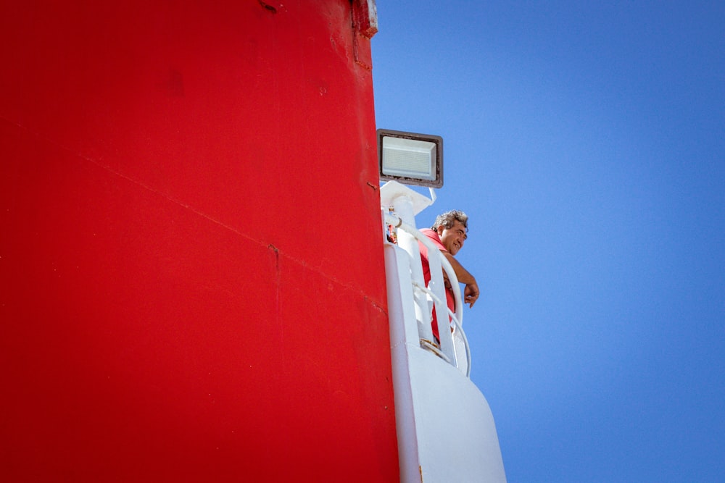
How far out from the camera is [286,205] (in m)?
3.70

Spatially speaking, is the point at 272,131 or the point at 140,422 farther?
the point at 272,131

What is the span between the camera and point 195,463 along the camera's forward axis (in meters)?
2.68

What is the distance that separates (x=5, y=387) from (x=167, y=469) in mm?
623

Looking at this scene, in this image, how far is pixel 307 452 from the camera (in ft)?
10.3

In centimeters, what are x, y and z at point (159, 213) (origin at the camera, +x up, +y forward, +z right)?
(11, 296, -77)

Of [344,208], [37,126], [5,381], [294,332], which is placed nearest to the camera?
[5,381]

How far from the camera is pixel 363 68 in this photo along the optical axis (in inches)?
196

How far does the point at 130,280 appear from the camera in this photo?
2.73 meters

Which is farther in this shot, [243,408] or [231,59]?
[231,59]

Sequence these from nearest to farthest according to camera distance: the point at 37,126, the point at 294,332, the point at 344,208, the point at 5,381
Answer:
1. the point at 5,381
2. the point at 37,126
3. the point at 294,332
4. the point at 344,208

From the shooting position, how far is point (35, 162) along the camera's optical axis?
2.55 meters

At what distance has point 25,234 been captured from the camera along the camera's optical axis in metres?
2.44

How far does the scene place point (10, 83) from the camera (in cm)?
257

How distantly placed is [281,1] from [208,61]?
988mm

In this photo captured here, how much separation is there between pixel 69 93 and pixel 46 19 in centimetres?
29

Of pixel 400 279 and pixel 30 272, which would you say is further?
pixel 400 279

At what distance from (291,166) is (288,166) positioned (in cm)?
2

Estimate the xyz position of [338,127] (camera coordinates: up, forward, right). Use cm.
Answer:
(66, 446, -14)

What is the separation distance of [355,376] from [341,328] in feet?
0.78

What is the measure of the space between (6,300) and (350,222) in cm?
214

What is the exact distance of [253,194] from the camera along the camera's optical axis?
138 inches

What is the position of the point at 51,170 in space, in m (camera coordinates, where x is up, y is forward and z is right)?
(0.24, 2.59, -1.04)
